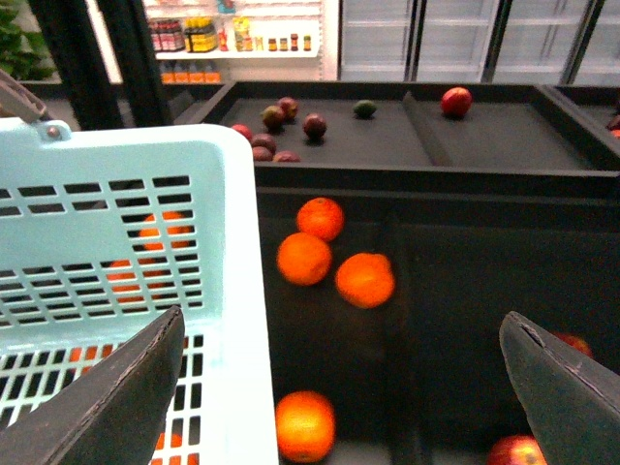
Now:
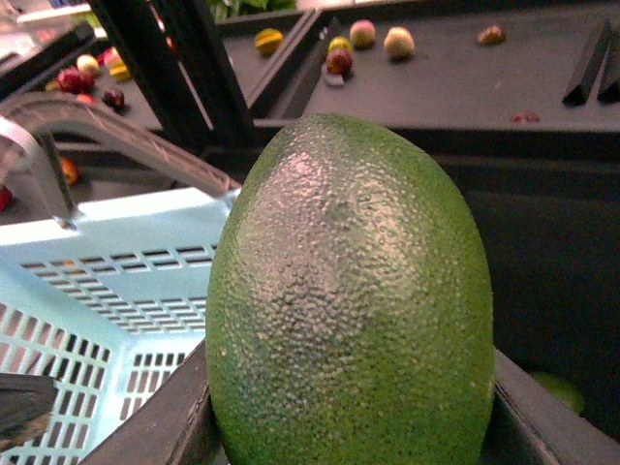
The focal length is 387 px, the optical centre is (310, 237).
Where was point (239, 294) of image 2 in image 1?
moved
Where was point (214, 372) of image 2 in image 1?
on the gripper
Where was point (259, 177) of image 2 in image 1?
moved
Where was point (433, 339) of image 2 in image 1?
moved
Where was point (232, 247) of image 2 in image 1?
moved
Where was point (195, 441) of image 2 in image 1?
on the gripper
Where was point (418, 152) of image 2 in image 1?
moved
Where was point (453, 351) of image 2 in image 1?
on the gripper
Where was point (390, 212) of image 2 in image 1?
out of view
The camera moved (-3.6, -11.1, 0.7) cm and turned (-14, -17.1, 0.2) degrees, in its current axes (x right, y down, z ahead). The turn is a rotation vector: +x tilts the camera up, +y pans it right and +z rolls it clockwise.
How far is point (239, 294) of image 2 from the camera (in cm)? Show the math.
Same point in image 1: it moved, so can't triangulate
Depth by eye: about 6.6 cm
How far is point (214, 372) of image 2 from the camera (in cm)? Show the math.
Same point in image 1: it moves with the camera, so can't triangulate
Depth by eye: about 6.9 cm
